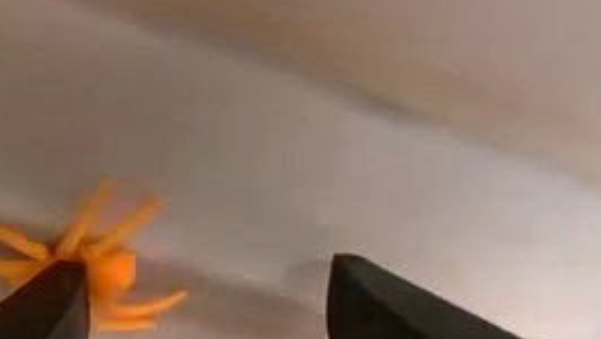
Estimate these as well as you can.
<question>Distance of point x=57, y=276 from the lens, in m?</question>
<answer>Approximately 0.092 m</answer>
<question>Can you tell how far point x=274, y=138 is from the camera, in m?</question>
<answer>Approximately 0.099 m</answer>
<question>How far away from the viewer does point x=301, y=209 sit, in m?</question>
<answer>Approximately 0.107 m</answer>
<question>Find the distance between point x=263, y=25 and point x=588, y=120. [m]</question>
<answer>Approximately 0.048 m</answer>
